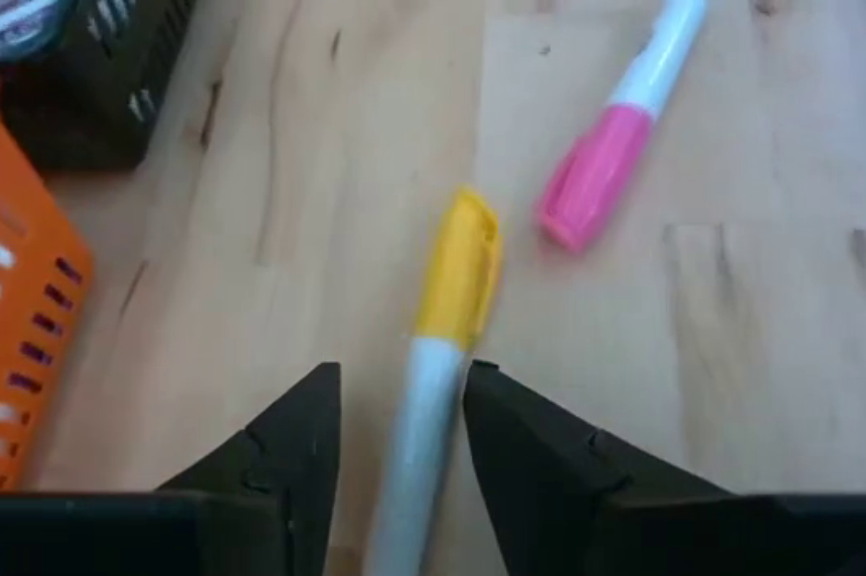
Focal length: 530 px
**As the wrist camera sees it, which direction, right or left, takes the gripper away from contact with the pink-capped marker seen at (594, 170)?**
left

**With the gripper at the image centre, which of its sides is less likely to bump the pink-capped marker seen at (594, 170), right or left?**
left

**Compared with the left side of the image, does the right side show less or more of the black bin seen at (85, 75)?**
less

